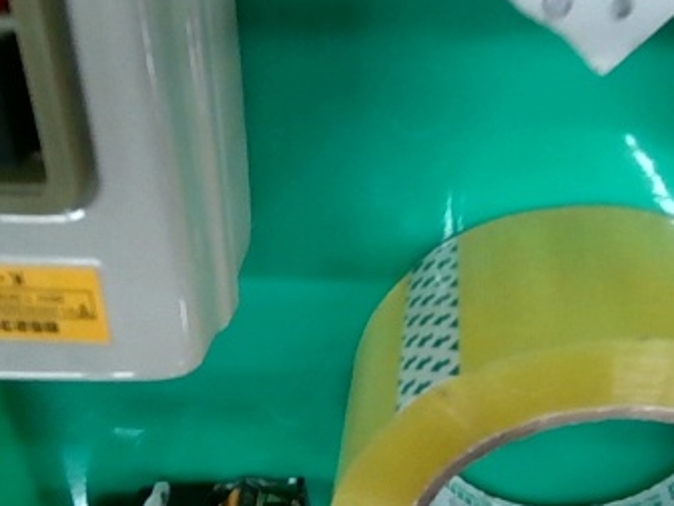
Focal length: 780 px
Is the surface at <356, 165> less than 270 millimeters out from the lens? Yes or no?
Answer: Yes
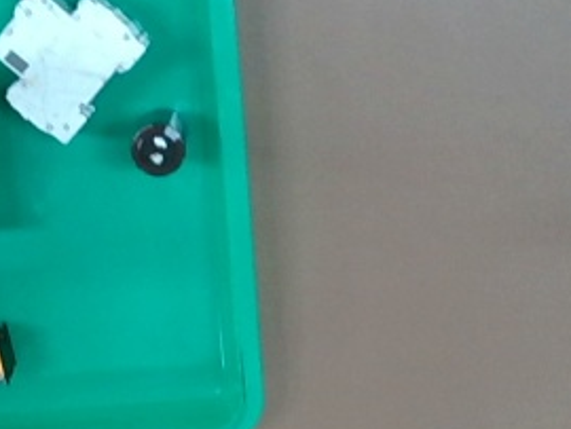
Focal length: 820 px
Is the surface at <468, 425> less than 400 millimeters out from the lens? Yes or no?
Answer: No
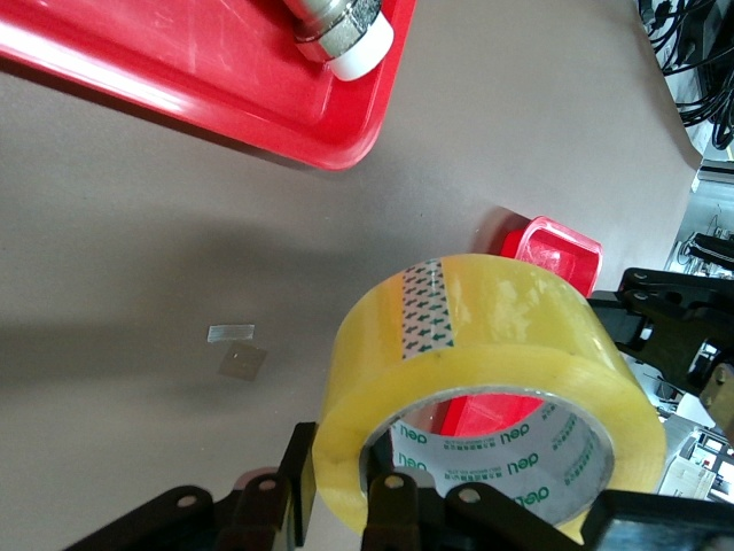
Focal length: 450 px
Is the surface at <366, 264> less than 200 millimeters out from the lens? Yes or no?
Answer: No
